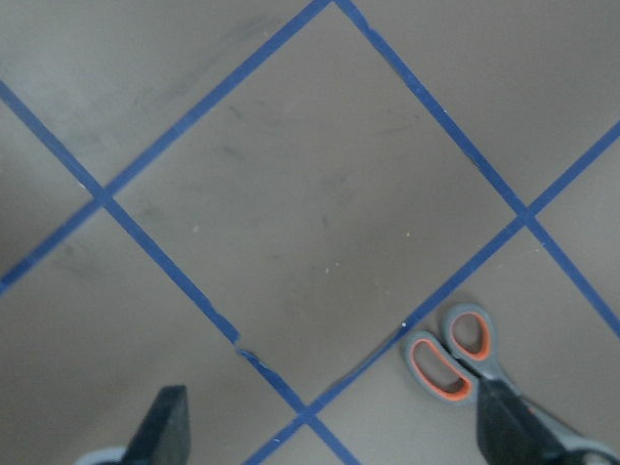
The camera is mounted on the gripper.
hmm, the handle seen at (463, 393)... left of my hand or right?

To bring the tool in line with the handle seen at (463, 393), nudge it right.

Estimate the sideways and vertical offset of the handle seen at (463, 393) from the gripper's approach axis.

The in-plane displacement from the gripper axis to the handle seen at (463, 393) amounts to 123 millimetres to the right and 105 millimetres down.

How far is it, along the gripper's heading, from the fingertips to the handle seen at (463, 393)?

Only counting the approach direction, the handle seen at (463, 393) is forward of the fingertip plane by 216 millimetres.

